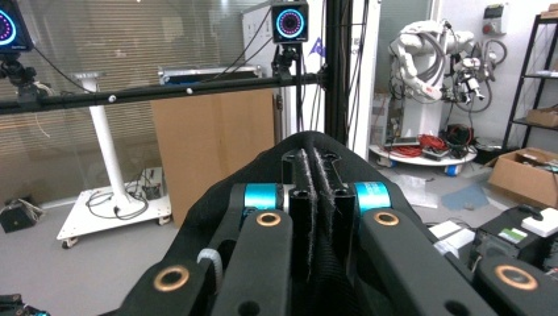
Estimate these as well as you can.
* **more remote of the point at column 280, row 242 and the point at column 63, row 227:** the point at column 63, row 227
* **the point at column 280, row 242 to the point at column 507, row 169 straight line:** 260 cm
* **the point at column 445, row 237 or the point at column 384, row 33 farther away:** the point at column 384, row 33
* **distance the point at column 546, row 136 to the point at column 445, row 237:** 178 cm
